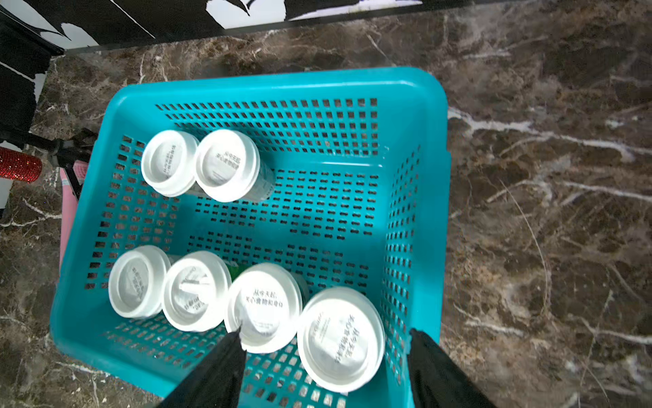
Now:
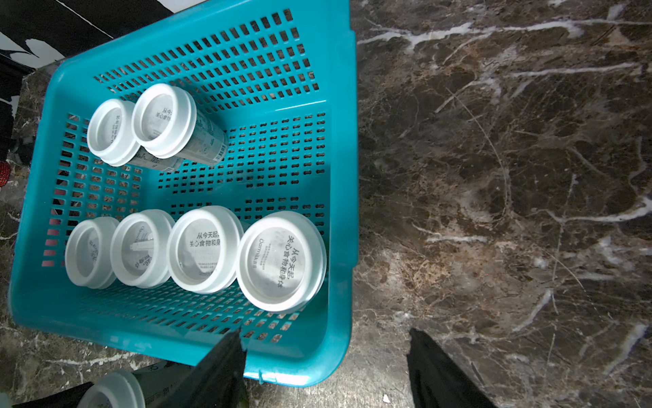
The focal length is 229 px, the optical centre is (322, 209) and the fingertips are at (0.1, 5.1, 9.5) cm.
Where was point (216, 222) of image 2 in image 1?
[278, 286]
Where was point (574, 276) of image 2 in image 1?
[600, 385]
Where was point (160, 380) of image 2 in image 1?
out of view
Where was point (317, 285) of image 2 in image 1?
[375, 371]
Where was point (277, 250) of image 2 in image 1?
[337, 326]
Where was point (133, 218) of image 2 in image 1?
[188, 261]
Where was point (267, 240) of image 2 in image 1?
[327, 314]
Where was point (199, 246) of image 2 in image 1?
[255, 303]
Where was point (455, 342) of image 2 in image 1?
out of view
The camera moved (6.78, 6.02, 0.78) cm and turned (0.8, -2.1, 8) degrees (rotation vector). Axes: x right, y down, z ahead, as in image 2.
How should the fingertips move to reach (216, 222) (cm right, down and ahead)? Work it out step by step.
In image 1: (278, 286)
Lens distortion: small
Corrected for the turn = (278, 286) rotated by (-0.8, 2.1, -8) degrees = (298, 294)
Shift in x = 298 - 216 = 82 px
Pixels from centre = 298 - 322 = -24 px
Depth = (focal length · move right - pixels from centre · move ahead) / shift = (229 · 6.78 - (-24) · 0.78) / 82 = (1552.62 - (-18.72)) / 82 = 1571.34 / 82 = 19.2 cm
Right of the camera = (x - centre x) · depth / focal length = (216 - 322) · 19.2 / 229 = -8.9 cm
Down from the camera = (y - centre y) · depth / focal length = (222 - 209) · 19.2 / 229 = 1.1 cm
From the fingertips = (right, down, depth) - fingertips = (-8.9, 1.1, 19.2) - (0.1, 5.1, 9.5) = (-9.0, -4.0, 9.7) cm
Would closing now pinch that exact spot? no
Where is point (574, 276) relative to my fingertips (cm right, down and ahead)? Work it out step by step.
In image 1: (600, 385)
Lens distortion: small, but non-square pixels can throw off triangulation
Depth ≈ 17.8 cm
Right of the camera ≈ 19.7 cm
Down from the camera ≈ 4.8 cm
From the fingertips = (right, down, depth) - fingertips = (19.7, 4.8, 17.8) - (0.1, 5.1, 9.5) = (19.6, -0.3, 8.3) cm
Would closing now pinch that exact spot? no
